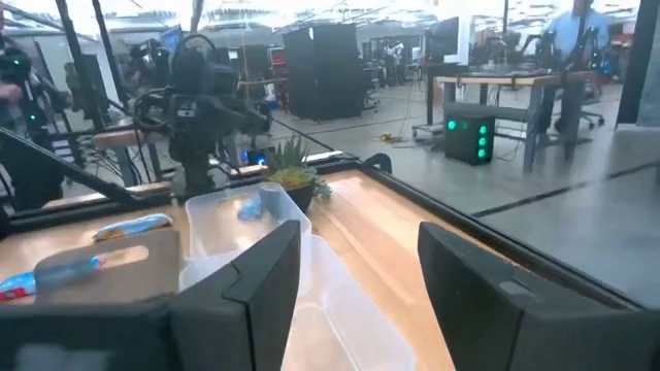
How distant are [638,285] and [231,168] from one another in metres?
2.049

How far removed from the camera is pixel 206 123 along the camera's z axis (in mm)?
551

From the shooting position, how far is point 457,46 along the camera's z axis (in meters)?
3.695

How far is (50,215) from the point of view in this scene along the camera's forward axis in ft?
2.092

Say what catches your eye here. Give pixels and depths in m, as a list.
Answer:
- person [578,42]: 3.212 m

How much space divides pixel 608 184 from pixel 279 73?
3849 millimetres

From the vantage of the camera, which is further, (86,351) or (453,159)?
(453,159)

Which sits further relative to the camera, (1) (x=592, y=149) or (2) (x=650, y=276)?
(1) (x=592, y=149)

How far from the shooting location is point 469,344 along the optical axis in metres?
0.077

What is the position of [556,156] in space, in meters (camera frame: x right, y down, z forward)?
(2.384, -0.306, 3.454)

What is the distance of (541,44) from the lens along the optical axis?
3401mm

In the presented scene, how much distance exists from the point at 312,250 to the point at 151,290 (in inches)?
8.24

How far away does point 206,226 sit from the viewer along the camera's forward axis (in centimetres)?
57.6

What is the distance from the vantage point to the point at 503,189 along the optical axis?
2.772m

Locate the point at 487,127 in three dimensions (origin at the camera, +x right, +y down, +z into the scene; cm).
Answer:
(155.5, -57.0, 325.1)

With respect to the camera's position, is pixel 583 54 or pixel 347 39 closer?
pixel 583 54

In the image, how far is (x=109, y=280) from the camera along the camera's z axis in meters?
0.386

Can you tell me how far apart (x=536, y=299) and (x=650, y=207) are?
3.234 m
